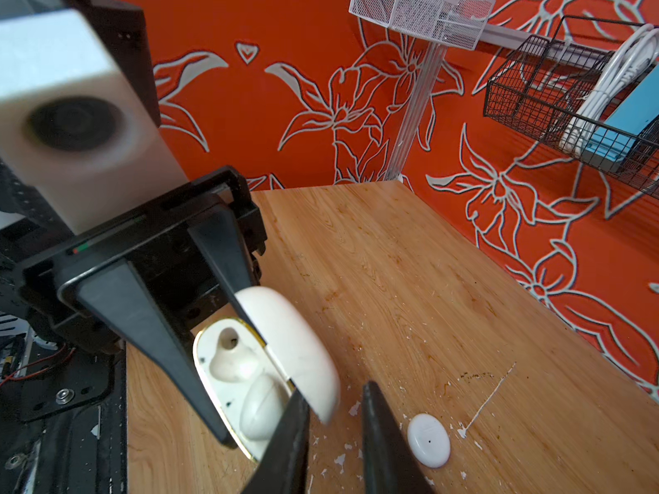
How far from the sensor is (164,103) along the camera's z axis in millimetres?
519

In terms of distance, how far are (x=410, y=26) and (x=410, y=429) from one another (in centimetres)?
61.0

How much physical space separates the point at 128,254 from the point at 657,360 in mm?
757

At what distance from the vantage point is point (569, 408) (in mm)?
408

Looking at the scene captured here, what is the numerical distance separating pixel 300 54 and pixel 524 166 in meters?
0.534

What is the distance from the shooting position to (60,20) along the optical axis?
2.60 inches

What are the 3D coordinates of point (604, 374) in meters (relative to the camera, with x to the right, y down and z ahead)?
(0.472, 0.204, 0.471)

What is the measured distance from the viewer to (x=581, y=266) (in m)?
0.537

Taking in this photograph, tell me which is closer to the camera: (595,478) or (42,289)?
(42,289)

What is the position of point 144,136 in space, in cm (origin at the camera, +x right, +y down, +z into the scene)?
(-5.7, -3.2, 8.5)

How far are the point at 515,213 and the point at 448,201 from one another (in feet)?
0.588

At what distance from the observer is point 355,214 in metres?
0.676

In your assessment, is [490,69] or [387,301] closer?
[387,301]

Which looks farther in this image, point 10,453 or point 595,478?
point 595,478

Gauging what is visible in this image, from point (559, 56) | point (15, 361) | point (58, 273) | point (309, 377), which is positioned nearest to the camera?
point (309, 377)

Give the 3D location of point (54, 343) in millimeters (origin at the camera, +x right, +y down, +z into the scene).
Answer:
(-304, 100, 318)

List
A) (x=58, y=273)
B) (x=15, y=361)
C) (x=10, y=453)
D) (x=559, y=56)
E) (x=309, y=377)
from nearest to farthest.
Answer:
(x=309, y=377), (x=58, y=273), (x=10, y=453), (x=15, y=361), (x=559, y=56)

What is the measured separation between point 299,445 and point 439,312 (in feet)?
1.558

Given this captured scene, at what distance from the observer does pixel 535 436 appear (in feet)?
1.209

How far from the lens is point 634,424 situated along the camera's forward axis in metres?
0.412

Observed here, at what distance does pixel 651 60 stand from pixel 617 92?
0.050 meters

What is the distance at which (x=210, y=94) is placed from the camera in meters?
0.544

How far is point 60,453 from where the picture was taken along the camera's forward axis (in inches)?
10.48
